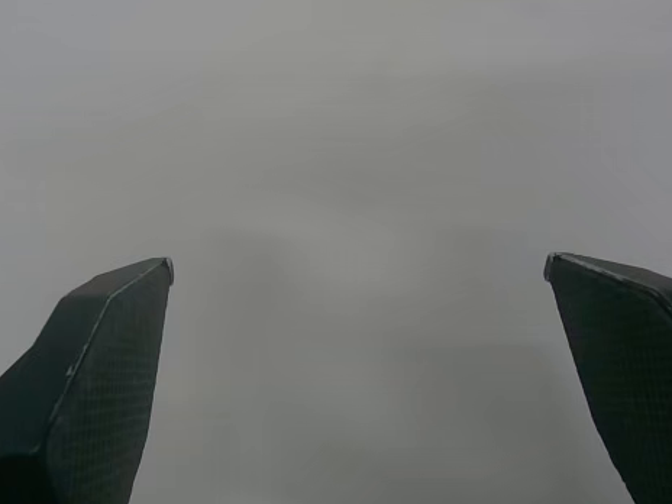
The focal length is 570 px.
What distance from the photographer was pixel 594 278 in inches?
3.46

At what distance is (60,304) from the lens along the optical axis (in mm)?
71

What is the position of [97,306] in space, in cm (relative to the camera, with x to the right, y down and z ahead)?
(-3.0, 0.7, 6.9)

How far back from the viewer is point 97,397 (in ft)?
0.214

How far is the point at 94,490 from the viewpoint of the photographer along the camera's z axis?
64 millimetres

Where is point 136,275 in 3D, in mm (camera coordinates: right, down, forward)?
(-30, 4, 84)

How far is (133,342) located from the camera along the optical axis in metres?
0.079

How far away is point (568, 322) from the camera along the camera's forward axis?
96 millimetres

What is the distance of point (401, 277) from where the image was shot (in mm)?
119

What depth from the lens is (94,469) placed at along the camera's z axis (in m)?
0.064

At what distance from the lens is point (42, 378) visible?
2.35 inches
